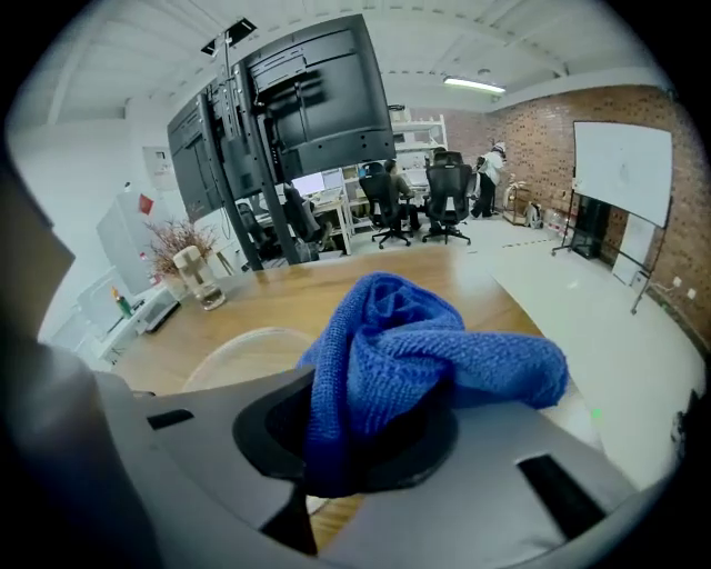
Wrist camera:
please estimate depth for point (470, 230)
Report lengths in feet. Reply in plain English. Point (470, 230) sits about 7.4 ft away.
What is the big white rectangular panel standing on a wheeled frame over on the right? It is a whiteboard on a rolling stand.
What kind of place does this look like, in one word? Office
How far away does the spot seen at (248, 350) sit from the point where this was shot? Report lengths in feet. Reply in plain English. Its depth is about 0.7 ft.
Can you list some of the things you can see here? Blue cloth, wooden table, large screens, office chairs, whiteboard, people, dried flowers
